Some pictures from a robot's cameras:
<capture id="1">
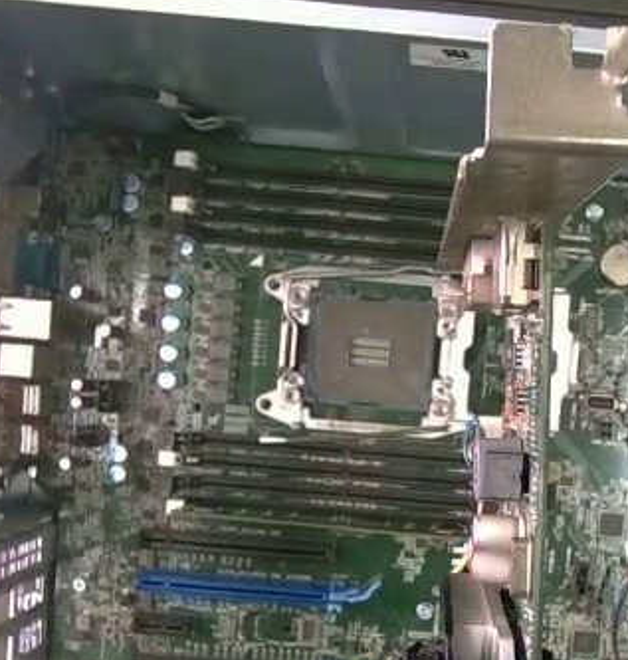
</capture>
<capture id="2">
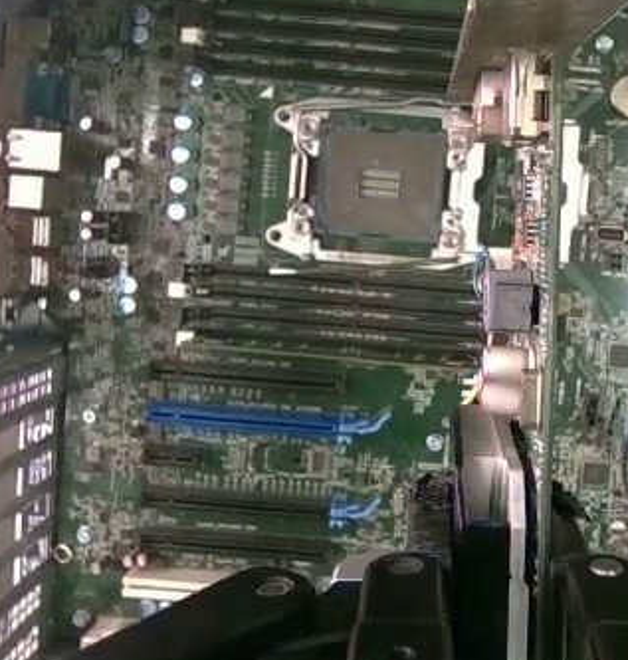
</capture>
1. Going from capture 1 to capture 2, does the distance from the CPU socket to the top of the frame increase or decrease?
decrease
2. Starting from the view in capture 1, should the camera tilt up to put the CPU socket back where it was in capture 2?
no
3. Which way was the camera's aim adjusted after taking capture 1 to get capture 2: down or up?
down
